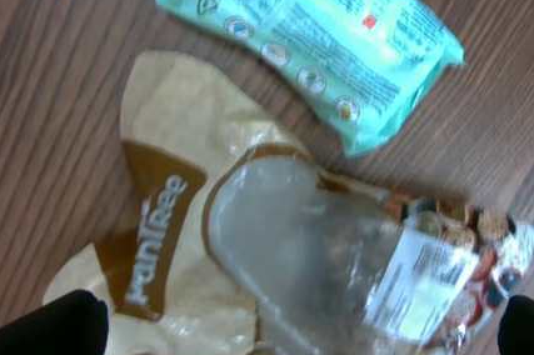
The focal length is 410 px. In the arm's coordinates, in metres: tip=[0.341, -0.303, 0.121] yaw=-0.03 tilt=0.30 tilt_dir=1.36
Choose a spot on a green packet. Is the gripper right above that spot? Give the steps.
Green packet: at (299, 0)
Spot straight below the gripper: (283, 204)
Offset right in the picture ≈ 0.007 m
Offset up in the picture ≈ 0.093 m
Picture right, in the arm's axes = (cos(yaw), sin(yaw)) = (cos(-0.03), sin(-0.03)) = (1.000, -0.030)
Picture up, in the arm's axes = (-sin(yaw), cos(yaw)) = (0.030, 1.000)
Move = offset right × picture right + offset up × picture up = 0.007 × (1.000, -0.030) + 0.093 × (0.030, 1.000) = (0.010, 0.093) m
New position = tip + move = (0.341, -0.303) + (0.010, 0.093) = (0.351, -0.210) m
Distance to move = √(0.010² + 0.093²) = 0.094 m
Lined up (within 0.02 m)? 0.094 ≥ 0.02, so no
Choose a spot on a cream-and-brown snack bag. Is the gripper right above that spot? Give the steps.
Cream-and-brown snack bag: at (327, 271)
Spot straight below the gripper: (283, 204)
Offset right in the picture ≈ 0.021 m
Offset up in the picture ≈ -0.032 m
Picture right, in the arm's axes = (cos(yaw), sin(yaw)) = (cos(-0.03), sin(-0.03)) = (1.000, -0.030)
Picture up, in the arm's axes = (-sin(yaw), cos(yaw)) = (0.030, 1.000)
Move = offset right × picture right + offset up × picture up = 0.021 × (1.000, -0.030) + (-0.032) × (0.030, 1.000) = (0.020, -0.033) m
New position = tip + move = (0.341, -0.303) + (0.020, -0.033) = (0.361, -0.336) m
Distance to move = √(0.020² + (-0.033)²) = 0.039 m
Lined up (within 0.02 m)? 0.039 ≥ 0.02, so no
